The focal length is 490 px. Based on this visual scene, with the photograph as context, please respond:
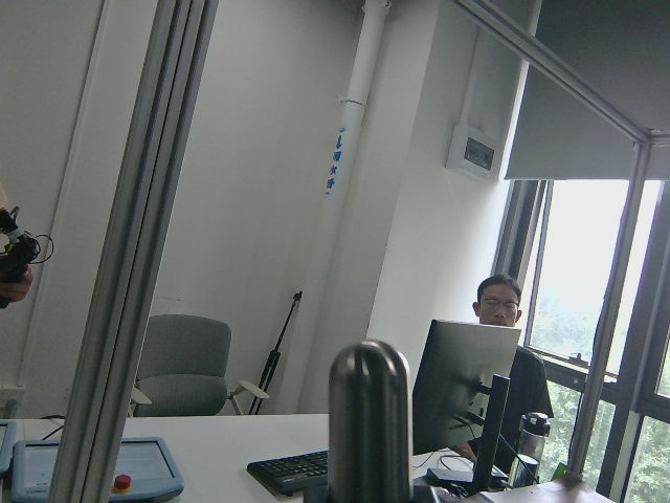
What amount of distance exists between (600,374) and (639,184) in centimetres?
50.0

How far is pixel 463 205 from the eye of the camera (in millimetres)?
2766

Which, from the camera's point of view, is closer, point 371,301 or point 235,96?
point 371,301

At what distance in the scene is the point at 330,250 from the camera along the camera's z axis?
2.700 metres

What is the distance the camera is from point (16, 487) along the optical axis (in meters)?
0.835

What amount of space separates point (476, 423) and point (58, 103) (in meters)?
2.139

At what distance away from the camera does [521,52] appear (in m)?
0.959

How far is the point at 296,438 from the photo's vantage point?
1.379 metres

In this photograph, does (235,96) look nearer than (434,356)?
No

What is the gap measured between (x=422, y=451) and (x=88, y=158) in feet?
6.446

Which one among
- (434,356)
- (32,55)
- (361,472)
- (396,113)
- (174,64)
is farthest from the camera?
(396,113)

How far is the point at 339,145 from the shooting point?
2.676 metres

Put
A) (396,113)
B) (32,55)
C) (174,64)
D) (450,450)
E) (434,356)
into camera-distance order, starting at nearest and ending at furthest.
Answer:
(174,64)
(434,356)
(450,450)
(32,55)
(396,113)

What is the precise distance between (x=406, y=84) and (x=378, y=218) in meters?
0.708

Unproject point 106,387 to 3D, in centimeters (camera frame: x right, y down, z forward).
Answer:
(-25.9, 15.0, 54.9)

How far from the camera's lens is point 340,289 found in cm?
263.4

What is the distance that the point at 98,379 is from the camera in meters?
0.543

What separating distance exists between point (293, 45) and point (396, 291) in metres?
1.527

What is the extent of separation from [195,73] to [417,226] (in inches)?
82.14

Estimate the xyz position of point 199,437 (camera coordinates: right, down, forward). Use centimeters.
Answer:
(-34.8, 46.8, 124.6)

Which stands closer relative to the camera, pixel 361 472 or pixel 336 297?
pixel 361 472

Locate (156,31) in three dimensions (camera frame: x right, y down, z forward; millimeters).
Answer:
(-197, -244, 534)

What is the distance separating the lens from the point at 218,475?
108.0cm
